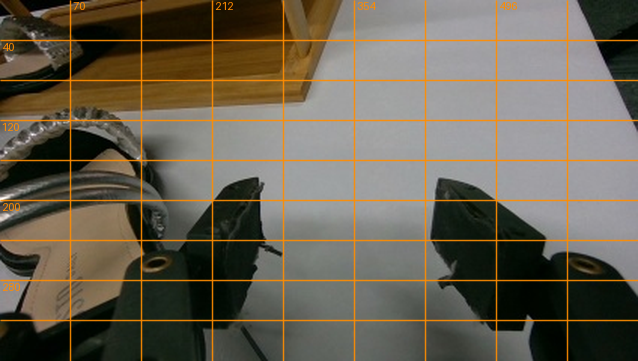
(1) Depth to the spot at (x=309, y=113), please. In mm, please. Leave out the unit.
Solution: 203
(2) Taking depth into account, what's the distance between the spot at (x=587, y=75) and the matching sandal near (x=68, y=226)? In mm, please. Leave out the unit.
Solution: 270
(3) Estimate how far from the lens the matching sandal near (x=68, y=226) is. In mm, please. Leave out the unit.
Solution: 156
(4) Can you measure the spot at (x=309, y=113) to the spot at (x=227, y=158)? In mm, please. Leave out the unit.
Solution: 56
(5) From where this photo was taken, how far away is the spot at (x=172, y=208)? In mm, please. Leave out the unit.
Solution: 182
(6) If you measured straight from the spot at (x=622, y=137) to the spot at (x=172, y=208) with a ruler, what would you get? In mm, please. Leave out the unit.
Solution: 220
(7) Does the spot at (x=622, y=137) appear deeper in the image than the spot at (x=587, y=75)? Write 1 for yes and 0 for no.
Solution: 0
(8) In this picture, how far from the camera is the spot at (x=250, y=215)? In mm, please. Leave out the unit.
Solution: 85
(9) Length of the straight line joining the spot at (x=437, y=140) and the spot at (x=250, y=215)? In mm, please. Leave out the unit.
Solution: 116
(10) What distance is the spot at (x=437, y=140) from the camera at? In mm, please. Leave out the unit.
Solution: 165
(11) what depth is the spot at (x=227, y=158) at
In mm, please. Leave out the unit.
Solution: 195
